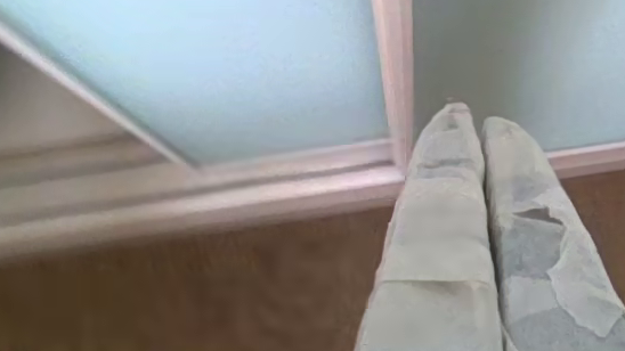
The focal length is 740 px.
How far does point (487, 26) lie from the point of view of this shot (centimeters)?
Its depth is about 47.1cm.

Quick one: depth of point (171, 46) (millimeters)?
501mm from the camera.

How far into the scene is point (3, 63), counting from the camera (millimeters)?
852mm.

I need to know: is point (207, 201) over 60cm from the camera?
Yes.

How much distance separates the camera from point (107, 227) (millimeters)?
Roughly 811mm from the viewpoint.

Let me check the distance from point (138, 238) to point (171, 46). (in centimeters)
Best guess: 41.0cm.

